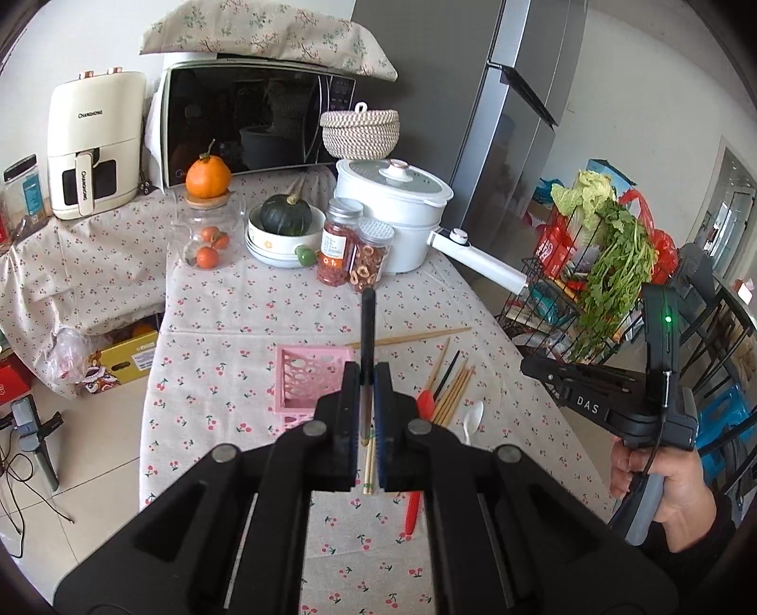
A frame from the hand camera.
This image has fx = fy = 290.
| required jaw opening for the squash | 0.096 meters. |
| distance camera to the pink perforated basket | 0.306 meters. |
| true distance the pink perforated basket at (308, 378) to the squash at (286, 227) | 0.291 meters. |
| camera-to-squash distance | 0.490 meters. |
